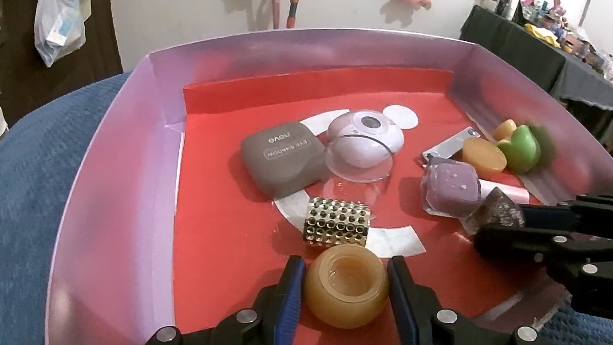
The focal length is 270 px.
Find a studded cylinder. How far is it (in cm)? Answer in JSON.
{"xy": [337, 224], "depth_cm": 12.3}
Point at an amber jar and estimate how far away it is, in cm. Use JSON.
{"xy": [346, 291], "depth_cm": 10.3}
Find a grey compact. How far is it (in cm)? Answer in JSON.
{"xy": [283, 162], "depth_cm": 15.3}
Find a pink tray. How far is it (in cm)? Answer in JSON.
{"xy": [112, 195], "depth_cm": 9.1}
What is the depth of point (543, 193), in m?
0.196
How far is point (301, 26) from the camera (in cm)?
107.3
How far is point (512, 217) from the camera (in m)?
0.132
